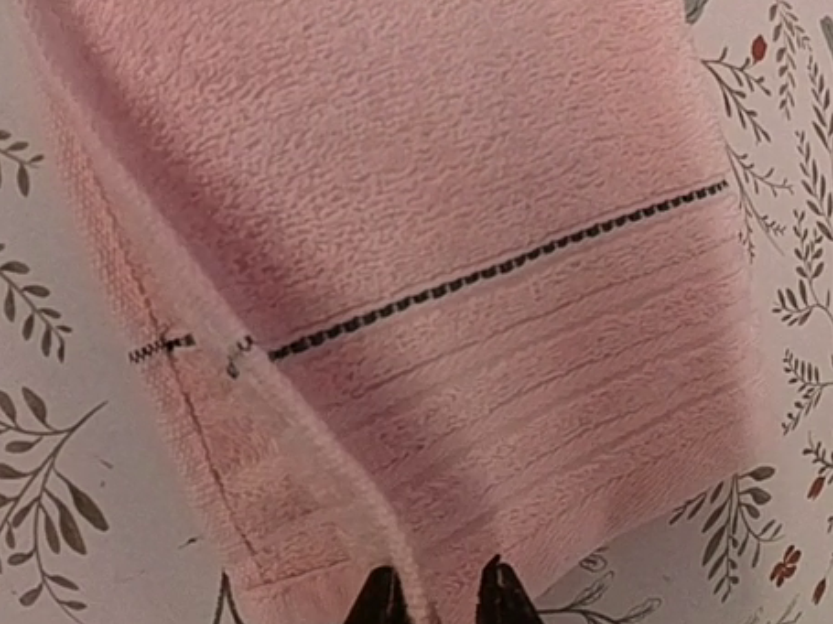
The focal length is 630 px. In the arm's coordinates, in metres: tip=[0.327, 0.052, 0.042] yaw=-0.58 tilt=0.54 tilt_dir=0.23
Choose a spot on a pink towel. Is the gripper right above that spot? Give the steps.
Pink towel: pixel (383, 118)
Where the gripper would land: (379, 511)
Error right in the picture ≈ 0.003 m
Error up in the picture ≈ 0.080 m
Picture right, in the arm's axes = (cos(yaw), sin(yaw)) = (cos(-0.58), sin(-0.58)) = (0.836, -0.548)
Picture up, in the arm's axes = (-sin(yaw), cos(yaw)) = (0.548, 0.836)
Move = error right * picture right + error up * picture up = 0.003 * (0.836, -0.548) + 0.080 * (0.548, 0.836) = (0.046, 0.065) m
Target = tip + move = (0.327, 0.052) + (0.046, 0.065) = (0.373, 0.117) m
Distance to move = sqrt(0.046^2 + 0.065^2) = 0.080 m
Lined up (within 0.02 m)? 0.080 >= 0.02, so no
